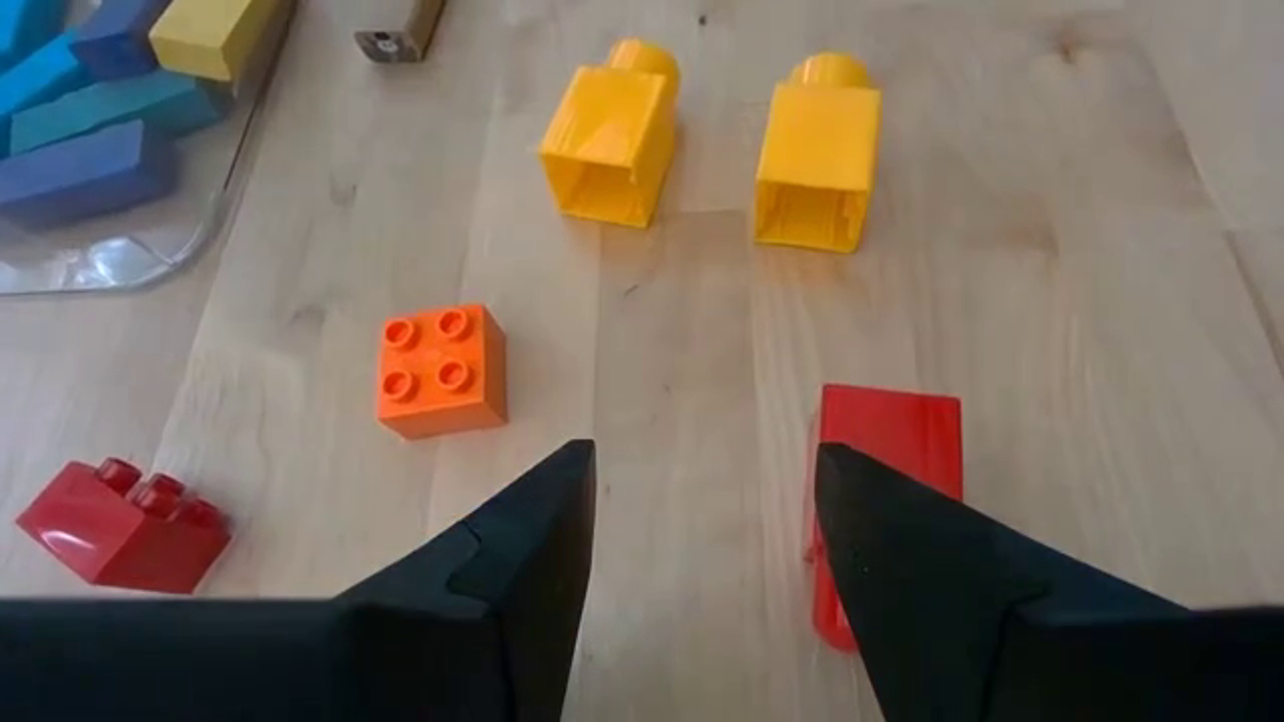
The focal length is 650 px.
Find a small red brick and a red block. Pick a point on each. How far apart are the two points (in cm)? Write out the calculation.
Small red brick: at (121, 526), depth ≈ 16.1 cm
Red block: at (907, 426), depth ≈ 14.8 cm
Offset in the image plane ≈ 19.3 cm
Depth offset = 16.1 − 14.8 = 1.3 cm
Total distance = √(offset in the image plane² + depth offset²) = √(19.3² + 1.3²) = 19.3 cm
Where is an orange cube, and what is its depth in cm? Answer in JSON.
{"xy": [444, 366], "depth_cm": 18.0}
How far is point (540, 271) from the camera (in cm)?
21.4
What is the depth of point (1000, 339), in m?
0.185
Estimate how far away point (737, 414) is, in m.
0.186
